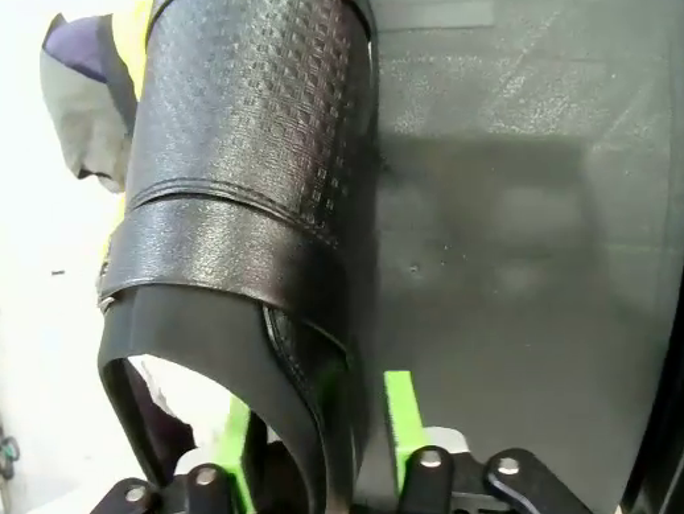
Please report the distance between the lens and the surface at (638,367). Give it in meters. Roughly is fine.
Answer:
0.16 meters
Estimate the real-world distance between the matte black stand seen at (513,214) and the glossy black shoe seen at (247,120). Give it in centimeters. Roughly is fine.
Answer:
10 centimeters
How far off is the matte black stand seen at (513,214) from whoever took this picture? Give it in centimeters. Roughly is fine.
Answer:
16 centimeters
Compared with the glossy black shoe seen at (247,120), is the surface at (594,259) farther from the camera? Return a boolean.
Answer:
true
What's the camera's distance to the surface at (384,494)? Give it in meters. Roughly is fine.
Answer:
0.21 meters
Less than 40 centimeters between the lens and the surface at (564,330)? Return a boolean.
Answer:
true
